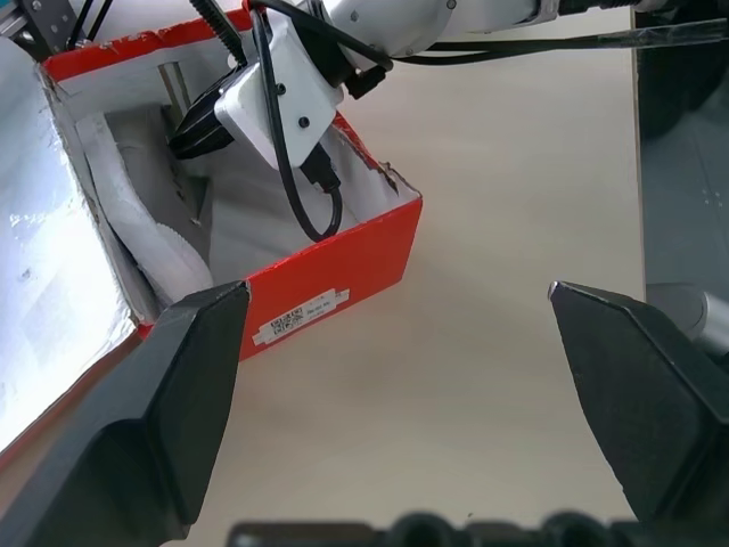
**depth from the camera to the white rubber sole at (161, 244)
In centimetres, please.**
It's about 22.8 cm away.

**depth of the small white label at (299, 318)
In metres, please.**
0.259 m or so.

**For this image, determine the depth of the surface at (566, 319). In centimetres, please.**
9.9 cm or so.

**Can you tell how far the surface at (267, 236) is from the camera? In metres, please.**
I'd say 0.306 m.

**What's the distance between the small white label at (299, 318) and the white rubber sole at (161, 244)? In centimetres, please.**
Approximately 8.4 cm.

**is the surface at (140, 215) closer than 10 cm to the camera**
No

